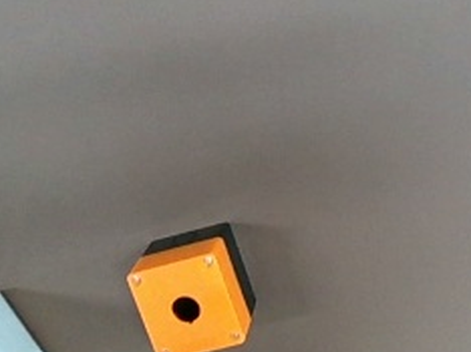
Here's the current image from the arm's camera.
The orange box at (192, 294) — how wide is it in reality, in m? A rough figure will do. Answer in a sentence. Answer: Side to side, the width of the orange box at (192, 294) is about 0.09 metres.
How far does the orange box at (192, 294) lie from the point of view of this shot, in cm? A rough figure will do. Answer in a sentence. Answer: The orange box at (192, 294) sits 59 centimetres from the camera.
